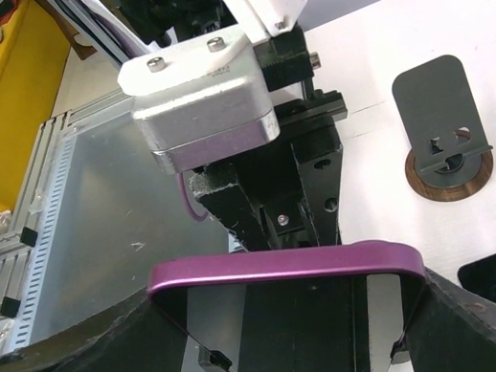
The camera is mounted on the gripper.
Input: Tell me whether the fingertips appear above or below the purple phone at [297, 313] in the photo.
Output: The fingertips appear above the purple phone at [297, 313] in the photo.
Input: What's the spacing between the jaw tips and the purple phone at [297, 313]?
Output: I estimate 1.4 inches.
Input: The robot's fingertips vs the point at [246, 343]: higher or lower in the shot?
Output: The robot's fingertips are higher in the shot.
